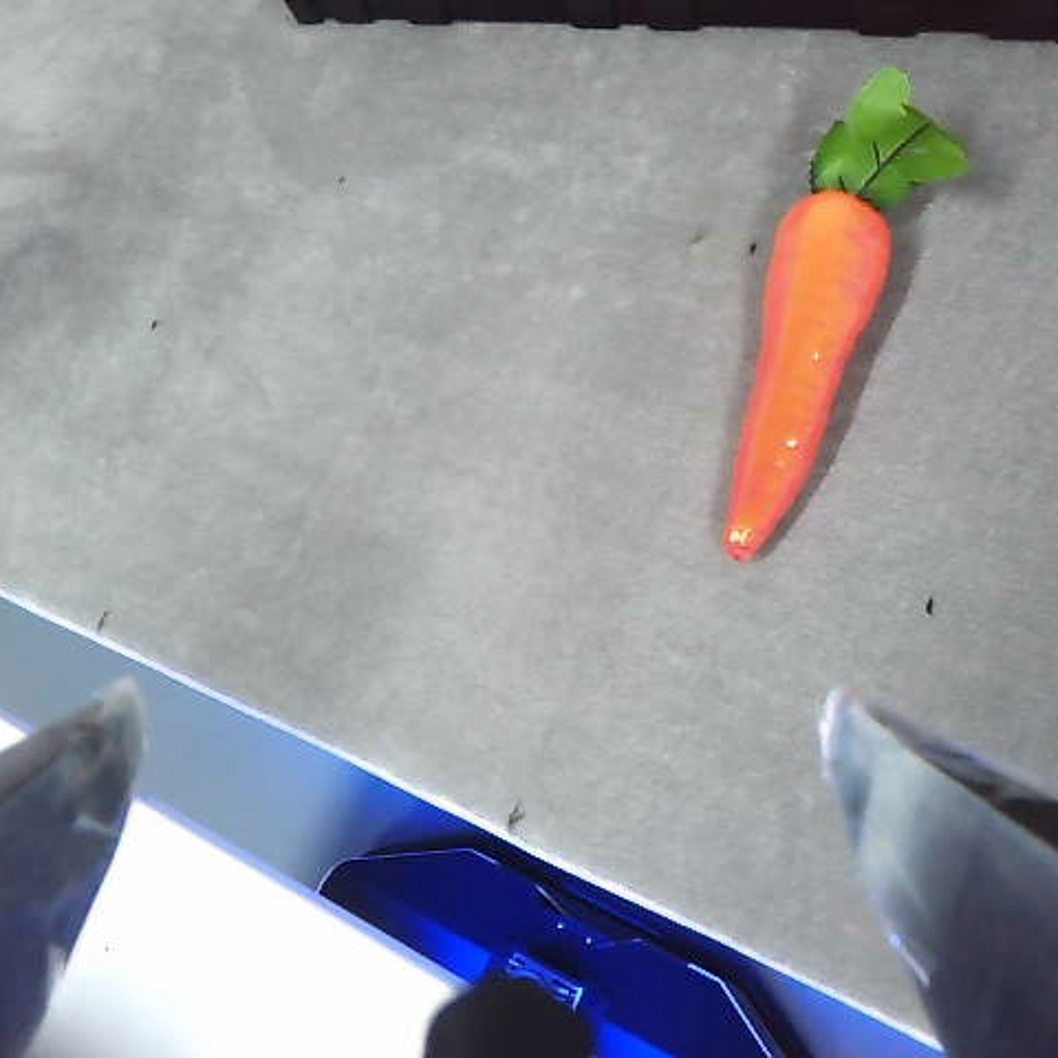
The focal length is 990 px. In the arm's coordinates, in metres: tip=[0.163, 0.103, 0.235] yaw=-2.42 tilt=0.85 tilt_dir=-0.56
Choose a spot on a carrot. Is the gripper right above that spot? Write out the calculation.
Carrot: at (829, 265)
Where the gripper would land: (696, 884)
Error right in the image ~ 0.069 m
Error up in the image ~ 0.204 m
Image right, in the arm's axes = (cos(yaw), sin(yaw)) = (cos(-2.42), sin(-2.42)) = (-0.751, -0.661)
Image up, in the arm's axes = (-sin(yaw), cos(yaw)) = (0.661, -0.751)
Move = error right * image right + error up * image up = 0.069 * (-0.751, -0.661) + 0.204 * (0.661, -0.751) = (0.083, -0.199) m
Goal = tip + move = (0.163, 0.103) + (0.083, -0.199) = (0.246, -0.096) m
Distance to move = sqrt(0.083**2 + (-0.199)**2) = 0.216 m
Lined up (within 0.02 m)? 0.216 >= 0.02, so no
